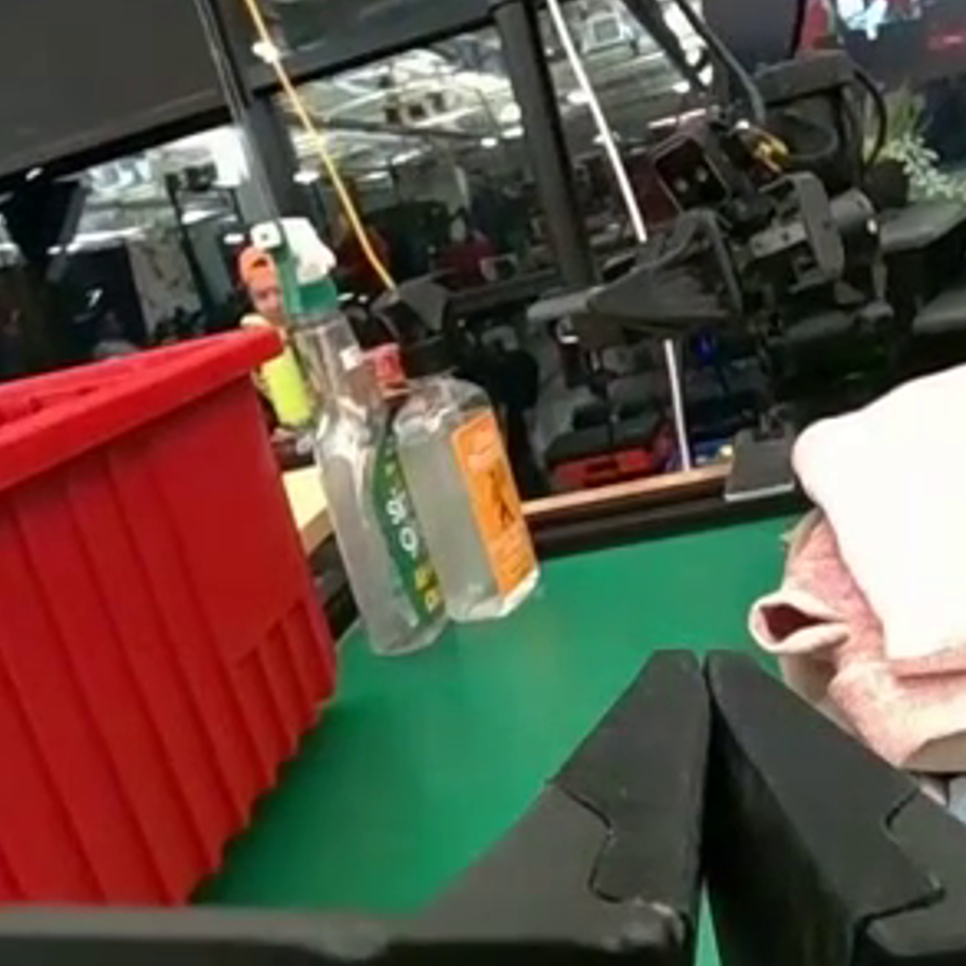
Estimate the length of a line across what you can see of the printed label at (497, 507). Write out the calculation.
Physical span ≈ 11.5 cm
Endpoints: (470, 421), (520, 581)
Span in pixels = √((520 − 470)² + (581 − 421)²) = 168 px
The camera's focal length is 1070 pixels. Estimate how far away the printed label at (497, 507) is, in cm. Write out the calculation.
Depth = focal length × physical span / span in pixels = 1070 × 11.5 / 168 = 73.2 cm
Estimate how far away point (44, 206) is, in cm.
359.6
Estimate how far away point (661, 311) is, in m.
0.588
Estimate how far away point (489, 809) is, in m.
0.482
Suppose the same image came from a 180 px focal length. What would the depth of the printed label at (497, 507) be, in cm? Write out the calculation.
Depth = focal length × physical span / span in pixels = 180 × 11.5 / 168 = 12.3 cm
